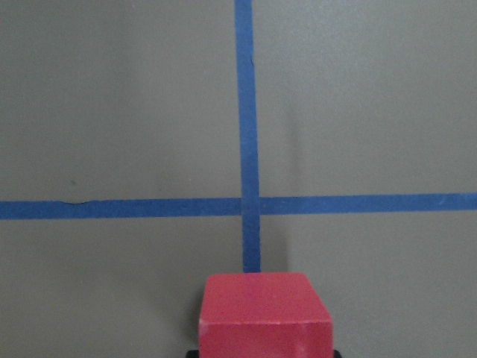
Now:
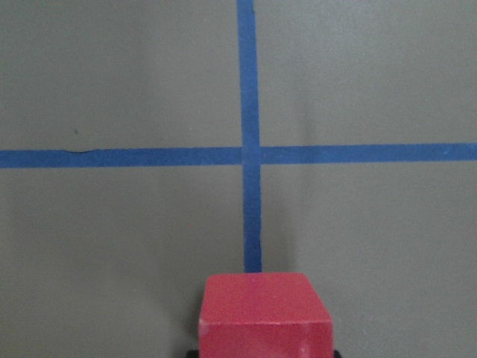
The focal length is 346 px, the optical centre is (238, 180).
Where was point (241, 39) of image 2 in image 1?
[240, 91]
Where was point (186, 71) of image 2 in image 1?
[186, 122]
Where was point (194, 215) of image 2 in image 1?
[194, 266]
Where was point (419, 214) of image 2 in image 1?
[417, 264]
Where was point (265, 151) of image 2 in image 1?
[265, 202]
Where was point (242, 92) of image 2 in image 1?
[242, 143]
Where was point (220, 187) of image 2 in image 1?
[219, 238]
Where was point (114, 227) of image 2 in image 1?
[111, 279]
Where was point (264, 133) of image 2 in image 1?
[263, 183]
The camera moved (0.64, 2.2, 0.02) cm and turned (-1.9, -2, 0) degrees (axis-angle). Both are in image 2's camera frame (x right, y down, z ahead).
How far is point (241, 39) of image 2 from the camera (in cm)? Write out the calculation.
Match in image 1: (240, 91)
Lens distortion: small
Corrected for the turn = (240, 91) rotated by (1.9, 2, 0) degrees = (252, 79)
Shift in y = 79 − 39 = 40 px
Pixels from centre = 79 − 180 = -101 px
Depth = (focal length × move down − pixels from centre × move ahead) ÷ shift = (346 × 2.2 − (-101) × 0.02) ÷ 40 = (761.2 − (-2.02)) ÷ 40 = 763.22 ÷ 40 = 19.1 cm
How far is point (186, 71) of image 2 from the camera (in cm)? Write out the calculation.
Match in image 1: (186, 122)
Lens distortion: small
Corrected for the turn = (186, 122) rotated by (1.9, 2, 0) degrees = (198, 110)
Shift in y = 110 − 71 = 39 px
Pixels from centre = 110 − 180 = -70 px
Depth = (focal length × move down − pixels from centre × move ahead) ÷ shift = (346 × 2.2 − (-70) × 0.02) ÷ 39 = (761.2 − (-1.4)) ÷ 39 = 762.6 ÷ 39 = 19.6 cm
